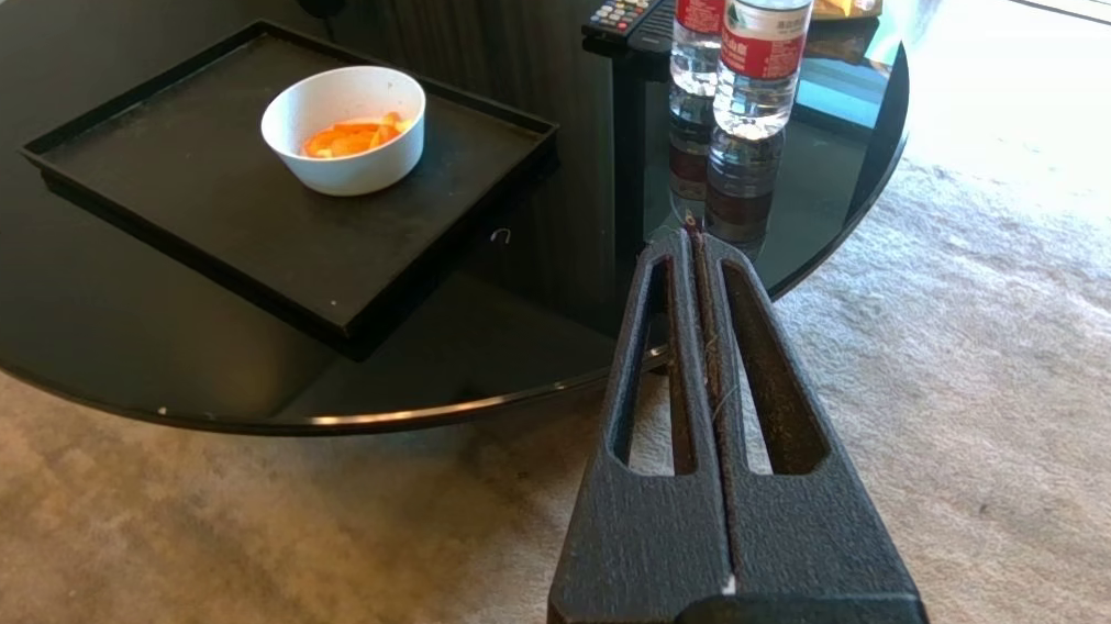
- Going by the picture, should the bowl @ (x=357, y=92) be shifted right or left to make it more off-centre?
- Left
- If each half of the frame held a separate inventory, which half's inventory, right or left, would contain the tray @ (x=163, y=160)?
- Left
